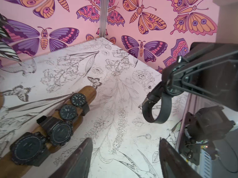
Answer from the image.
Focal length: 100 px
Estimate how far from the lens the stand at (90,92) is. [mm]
331 millimetres.
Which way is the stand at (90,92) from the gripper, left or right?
Left.
